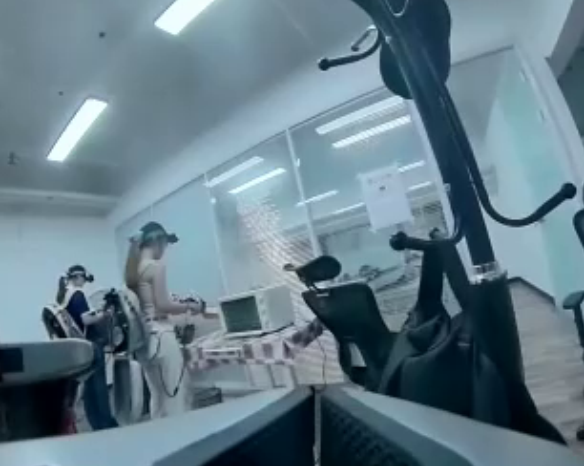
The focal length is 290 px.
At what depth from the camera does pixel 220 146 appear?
300.6 cm

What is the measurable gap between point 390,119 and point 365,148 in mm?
303

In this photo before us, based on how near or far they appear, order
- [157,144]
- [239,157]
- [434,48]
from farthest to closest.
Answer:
[157,144]
[239,157]
[434,48]

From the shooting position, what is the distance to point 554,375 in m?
1.269

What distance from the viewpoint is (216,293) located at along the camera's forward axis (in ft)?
9.606

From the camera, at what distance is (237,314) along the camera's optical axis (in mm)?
1713

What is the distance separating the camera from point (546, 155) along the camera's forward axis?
1.614 m

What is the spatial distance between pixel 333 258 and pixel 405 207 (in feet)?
3.046

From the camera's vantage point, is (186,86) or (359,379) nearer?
(359,379)

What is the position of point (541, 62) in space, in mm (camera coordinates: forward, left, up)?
(1454, -1736, 1264)

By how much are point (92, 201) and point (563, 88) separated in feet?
22.111

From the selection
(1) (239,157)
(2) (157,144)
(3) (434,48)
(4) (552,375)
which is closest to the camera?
(3) (434,48)

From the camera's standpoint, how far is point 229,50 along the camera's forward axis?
8.375 ft

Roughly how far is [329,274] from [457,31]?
2112mm

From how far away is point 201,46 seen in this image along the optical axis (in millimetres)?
2514

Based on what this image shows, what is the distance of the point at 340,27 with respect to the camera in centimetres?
226.7

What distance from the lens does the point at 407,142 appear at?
2046 millimetres

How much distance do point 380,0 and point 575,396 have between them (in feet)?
6.443

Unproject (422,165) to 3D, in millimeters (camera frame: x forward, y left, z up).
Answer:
(1973, -958, 512)

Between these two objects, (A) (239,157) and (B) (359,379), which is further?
(A) (239,157)

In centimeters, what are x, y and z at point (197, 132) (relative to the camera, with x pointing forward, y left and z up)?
(321.5, 109.9, 115.6)

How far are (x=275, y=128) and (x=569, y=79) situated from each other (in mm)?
3882

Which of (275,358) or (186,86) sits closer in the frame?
(275,358)
